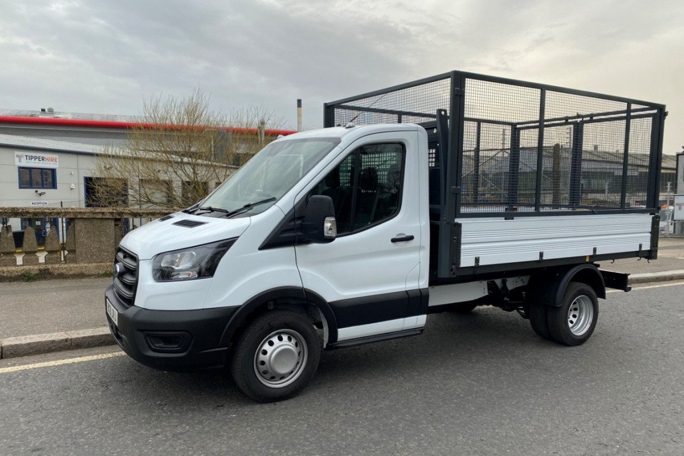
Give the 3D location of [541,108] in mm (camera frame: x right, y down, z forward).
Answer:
(2098, -1257, 5219)

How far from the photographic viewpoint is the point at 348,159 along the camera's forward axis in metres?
4.21

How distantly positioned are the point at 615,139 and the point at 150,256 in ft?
17.6

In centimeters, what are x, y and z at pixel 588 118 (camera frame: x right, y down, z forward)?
(285, -127, 572)

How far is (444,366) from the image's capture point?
4953 mm

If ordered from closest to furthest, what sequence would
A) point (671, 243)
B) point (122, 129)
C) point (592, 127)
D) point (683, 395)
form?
point (683, 395) → point (592, 127) → point (671, 243) → point (122, 129)

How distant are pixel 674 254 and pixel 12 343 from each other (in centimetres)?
1545

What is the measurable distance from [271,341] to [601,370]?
3.32 m

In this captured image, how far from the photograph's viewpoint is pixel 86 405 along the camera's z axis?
3902mm

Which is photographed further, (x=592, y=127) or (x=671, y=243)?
(x=671, y=243)

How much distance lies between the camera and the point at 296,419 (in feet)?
12.2

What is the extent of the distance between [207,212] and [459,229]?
2.26 metres

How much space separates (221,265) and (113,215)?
5.82 metres

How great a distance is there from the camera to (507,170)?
5.21m

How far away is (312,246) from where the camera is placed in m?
3.96

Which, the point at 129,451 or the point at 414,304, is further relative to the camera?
the point at 414,304

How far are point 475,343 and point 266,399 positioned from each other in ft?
9.23

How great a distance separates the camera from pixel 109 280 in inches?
325

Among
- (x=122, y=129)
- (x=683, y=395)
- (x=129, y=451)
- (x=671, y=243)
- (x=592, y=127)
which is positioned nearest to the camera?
(x=129, y=451)

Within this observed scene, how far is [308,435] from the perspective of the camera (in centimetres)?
347

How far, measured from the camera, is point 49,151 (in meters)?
24.2

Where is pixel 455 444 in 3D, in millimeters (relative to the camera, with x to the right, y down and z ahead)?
(776, 1480, 3381)
